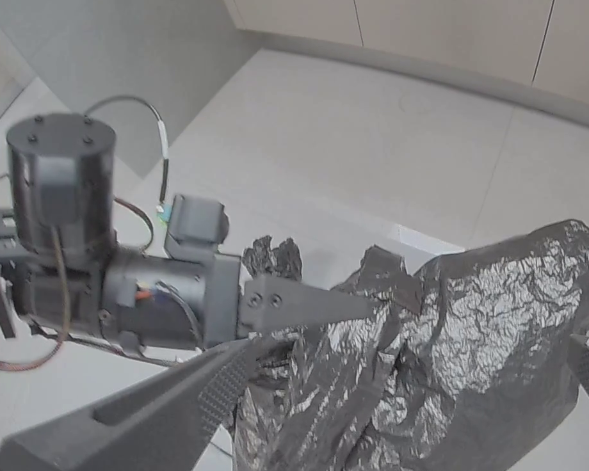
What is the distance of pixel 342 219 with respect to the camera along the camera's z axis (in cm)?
62.7

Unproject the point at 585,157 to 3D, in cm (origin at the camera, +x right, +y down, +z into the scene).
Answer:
(57.2, -14.2, 47.6)

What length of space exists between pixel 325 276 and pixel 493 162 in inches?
15.43

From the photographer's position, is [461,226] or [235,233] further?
[235,233]

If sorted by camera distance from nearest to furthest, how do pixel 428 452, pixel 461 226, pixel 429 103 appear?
pixel 428 452 → pixel 461 226 → pixel 429 103

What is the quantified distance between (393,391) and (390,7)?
0.62 m

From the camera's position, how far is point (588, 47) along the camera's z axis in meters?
0.32

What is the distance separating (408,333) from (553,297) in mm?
121

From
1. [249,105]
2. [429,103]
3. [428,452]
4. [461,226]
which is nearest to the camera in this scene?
[428,452]

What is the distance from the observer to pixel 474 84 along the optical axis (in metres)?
0.61

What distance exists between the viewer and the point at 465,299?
0.24 metres

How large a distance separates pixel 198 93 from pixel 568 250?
919 mm

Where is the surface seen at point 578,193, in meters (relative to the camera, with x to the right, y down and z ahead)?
(0.521, -0.063, 0.461)

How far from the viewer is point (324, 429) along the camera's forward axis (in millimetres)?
235

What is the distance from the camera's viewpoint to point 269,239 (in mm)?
566

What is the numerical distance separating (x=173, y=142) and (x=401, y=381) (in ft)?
2.79

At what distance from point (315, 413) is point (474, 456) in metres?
0.12

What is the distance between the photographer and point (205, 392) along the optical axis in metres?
0.09

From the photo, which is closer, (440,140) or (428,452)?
(428,452)

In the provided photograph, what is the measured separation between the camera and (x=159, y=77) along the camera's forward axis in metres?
0.77

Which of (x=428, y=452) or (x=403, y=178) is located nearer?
(x=428, y=452)

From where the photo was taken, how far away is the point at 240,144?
80.1 cm

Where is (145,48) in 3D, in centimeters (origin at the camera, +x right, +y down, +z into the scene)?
(-37.3, -40.6, 70.4)
